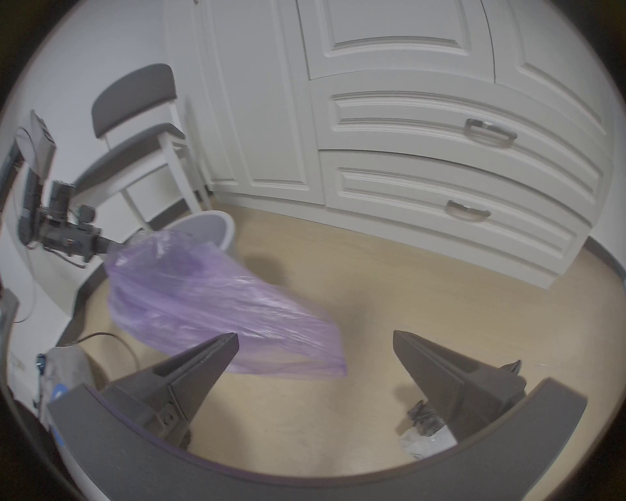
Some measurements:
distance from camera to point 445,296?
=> 334 millimeters
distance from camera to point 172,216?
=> 910 millimeters
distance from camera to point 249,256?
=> 539 millimeters
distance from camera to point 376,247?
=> 490 millimeters
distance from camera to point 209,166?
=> 753 millimeters
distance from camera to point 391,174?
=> 366 millimeters
